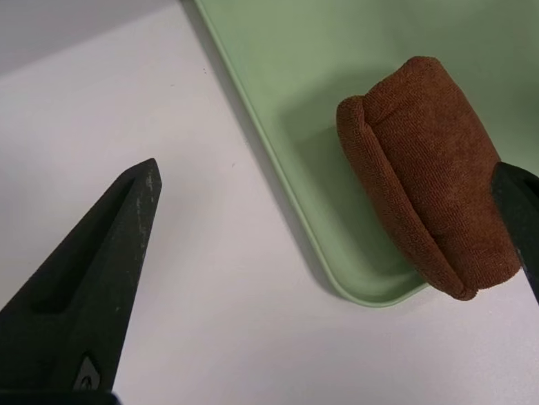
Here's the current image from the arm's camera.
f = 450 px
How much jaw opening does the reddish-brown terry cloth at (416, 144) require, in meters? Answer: about 0.071 meters
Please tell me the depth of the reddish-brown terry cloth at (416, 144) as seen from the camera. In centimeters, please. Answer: about 22.6 centimeters
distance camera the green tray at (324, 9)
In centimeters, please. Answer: about 29.1 centimeters
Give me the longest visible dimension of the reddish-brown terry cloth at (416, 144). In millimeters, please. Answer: about 120 millimeters
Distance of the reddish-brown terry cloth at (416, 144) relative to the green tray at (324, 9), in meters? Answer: about 0.123 meters
